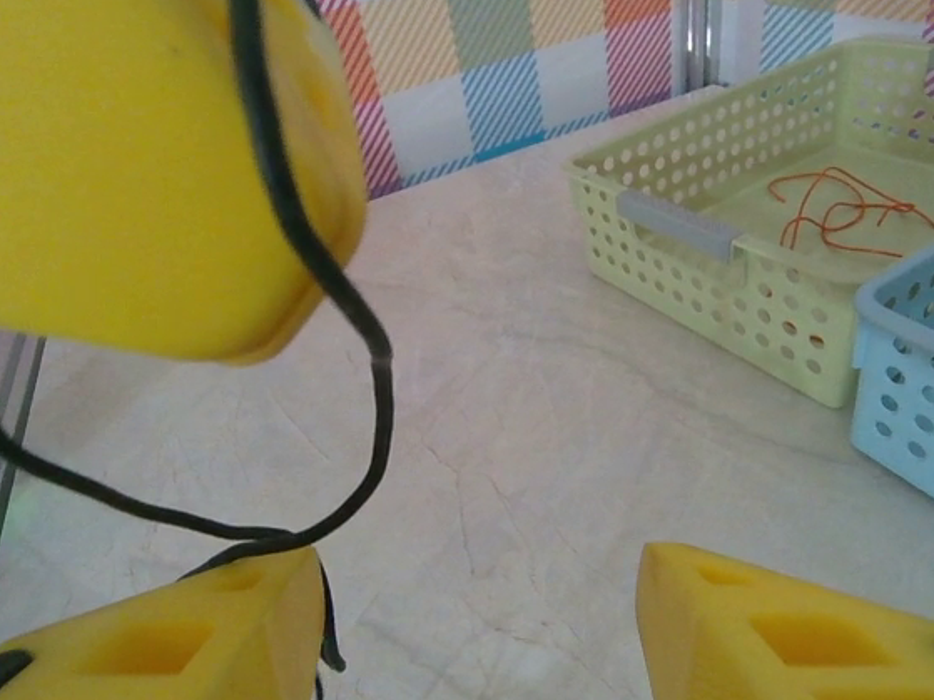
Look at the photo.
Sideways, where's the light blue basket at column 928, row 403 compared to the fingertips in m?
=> right by 0.171
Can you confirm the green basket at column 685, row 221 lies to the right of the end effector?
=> Yep.
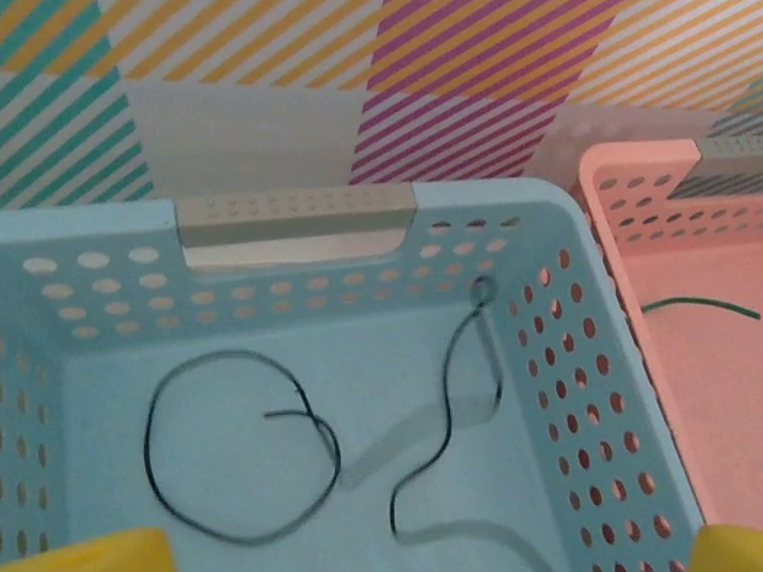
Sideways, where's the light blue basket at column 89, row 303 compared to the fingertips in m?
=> left by 0.117
